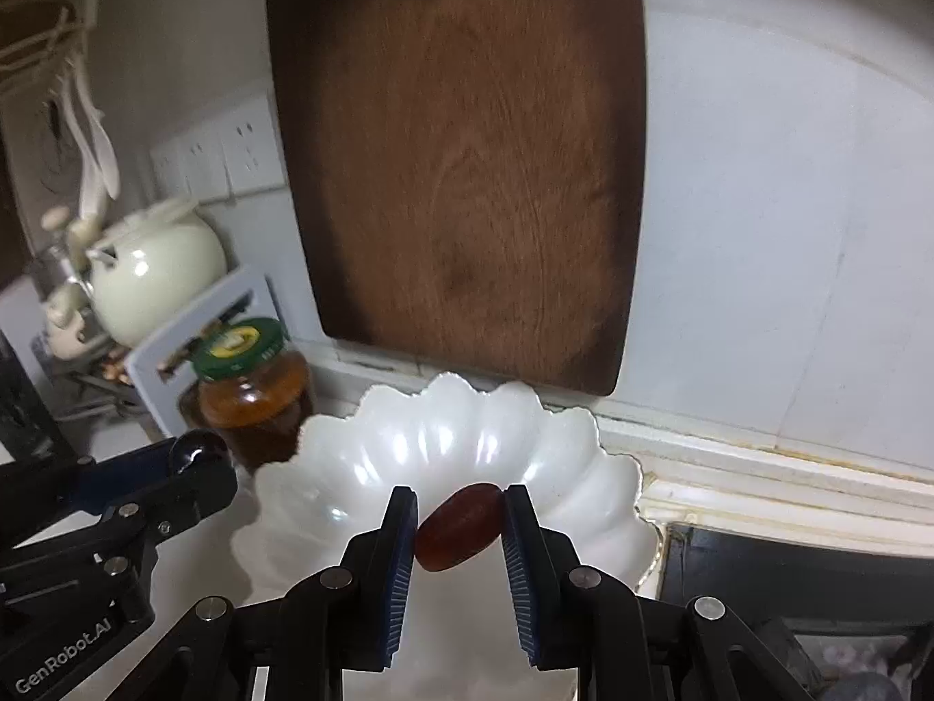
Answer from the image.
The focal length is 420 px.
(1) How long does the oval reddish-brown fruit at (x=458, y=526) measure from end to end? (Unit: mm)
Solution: I make the oval reddish-brown fruit at (x=458, y=526) about 32mm.
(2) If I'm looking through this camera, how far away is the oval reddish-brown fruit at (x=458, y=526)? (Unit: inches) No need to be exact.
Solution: Estimated at 4in.
